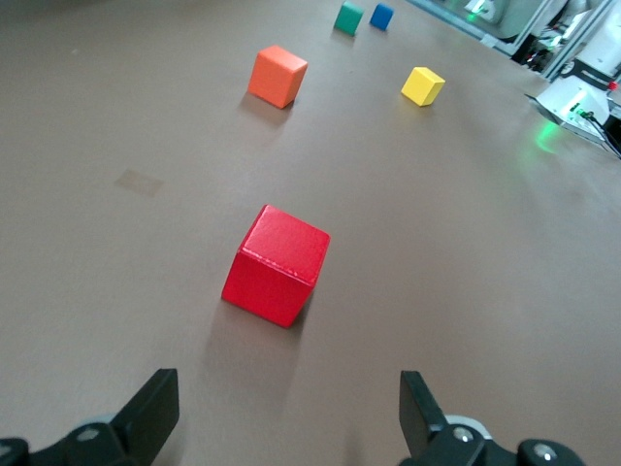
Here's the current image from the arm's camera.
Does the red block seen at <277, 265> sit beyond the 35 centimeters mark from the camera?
No
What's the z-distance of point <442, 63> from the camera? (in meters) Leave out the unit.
1.027
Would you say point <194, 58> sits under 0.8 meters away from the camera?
Yes
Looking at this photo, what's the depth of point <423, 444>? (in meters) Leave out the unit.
0.115
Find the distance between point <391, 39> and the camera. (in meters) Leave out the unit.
0.990
